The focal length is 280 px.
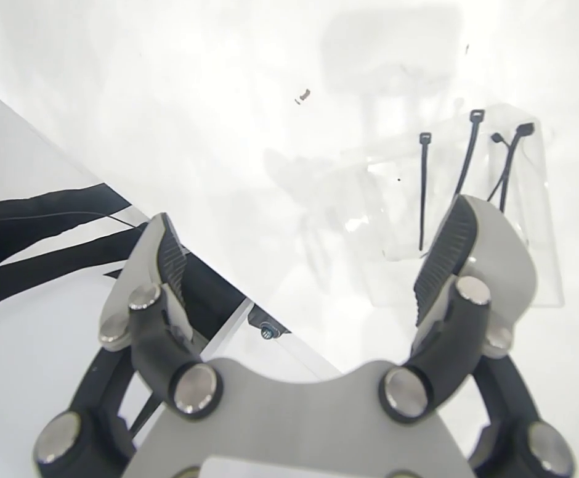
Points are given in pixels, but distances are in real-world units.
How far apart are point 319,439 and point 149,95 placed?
0.25 metres

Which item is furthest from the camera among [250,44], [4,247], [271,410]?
[4,247]

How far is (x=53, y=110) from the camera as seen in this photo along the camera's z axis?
0.909ft

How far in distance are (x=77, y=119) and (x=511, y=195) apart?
37.0cm

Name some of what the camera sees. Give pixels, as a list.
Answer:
- clear tray (538,259)

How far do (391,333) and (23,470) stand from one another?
297mm

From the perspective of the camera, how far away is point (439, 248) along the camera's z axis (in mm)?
95

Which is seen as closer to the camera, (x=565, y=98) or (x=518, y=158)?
(x=565, y=98)

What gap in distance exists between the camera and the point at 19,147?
5.623 ft

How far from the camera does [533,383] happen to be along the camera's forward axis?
20.3 cm

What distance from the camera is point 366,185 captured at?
177 mm

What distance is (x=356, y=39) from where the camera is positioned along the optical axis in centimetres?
13.3

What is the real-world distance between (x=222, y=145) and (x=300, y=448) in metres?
0.20

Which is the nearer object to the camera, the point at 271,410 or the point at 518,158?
the point at 271,410

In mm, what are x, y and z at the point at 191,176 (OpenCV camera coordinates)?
(-87, -58, 243)

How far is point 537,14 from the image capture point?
10.0 cm

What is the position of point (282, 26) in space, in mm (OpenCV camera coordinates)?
(-4, -127, 145)

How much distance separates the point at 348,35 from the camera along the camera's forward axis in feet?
0.44
